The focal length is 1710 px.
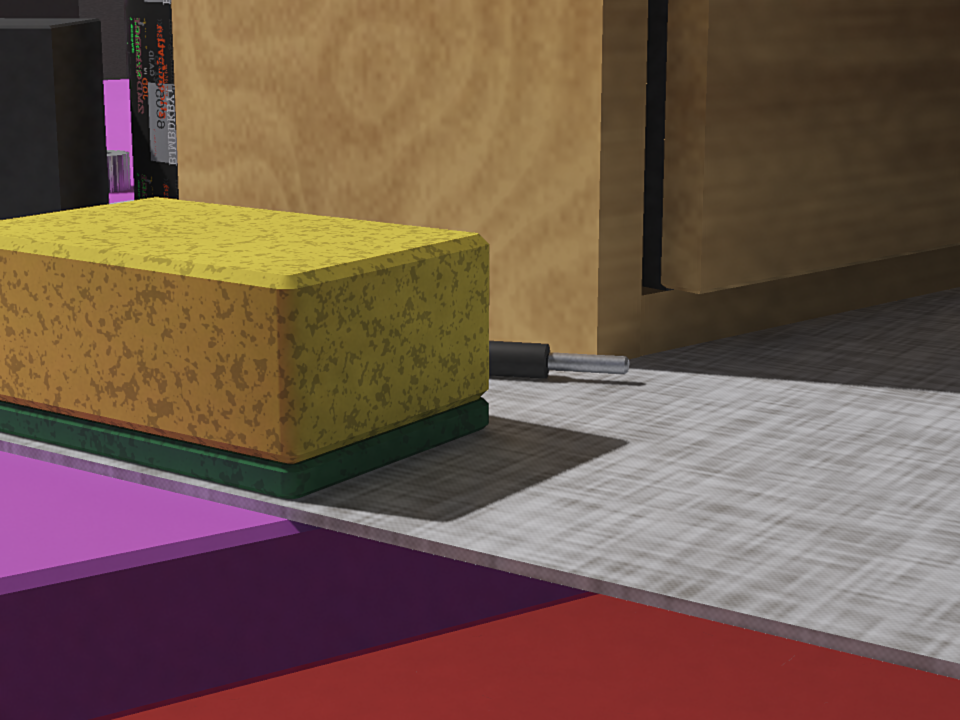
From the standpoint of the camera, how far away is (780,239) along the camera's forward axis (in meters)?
0.407

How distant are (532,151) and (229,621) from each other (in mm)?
153

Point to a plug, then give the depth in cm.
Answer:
[546, 361], 37.5 cm

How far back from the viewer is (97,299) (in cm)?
30.9

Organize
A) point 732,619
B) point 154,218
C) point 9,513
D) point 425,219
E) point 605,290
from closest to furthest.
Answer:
point 732,619
point 9,513
point 154,218
point 605,290
point 425,219

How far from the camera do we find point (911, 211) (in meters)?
0.441

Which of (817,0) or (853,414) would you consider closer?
(853,414)

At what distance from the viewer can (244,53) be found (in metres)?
0.474

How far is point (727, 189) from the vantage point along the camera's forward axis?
39.1cm

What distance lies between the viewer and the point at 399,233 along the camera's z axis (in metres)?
0.328

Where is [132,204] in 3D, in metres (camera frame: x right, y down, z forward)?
(-0.074, -0.033, 0.367)

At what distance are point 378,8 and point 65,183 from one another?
168mm

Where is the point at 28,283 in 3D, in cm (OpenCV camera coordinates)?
(-8.4, -1.4, 32.0)

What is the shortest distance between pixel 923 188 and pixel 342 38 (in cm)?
15.5

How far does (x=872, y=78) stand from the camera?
42.0cm

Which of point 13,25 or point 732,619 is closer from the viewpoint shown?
point 732,619

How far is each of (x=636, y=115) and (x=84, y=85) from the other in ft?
0.855

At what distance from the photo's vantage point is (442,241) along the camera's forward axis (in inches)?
12.56
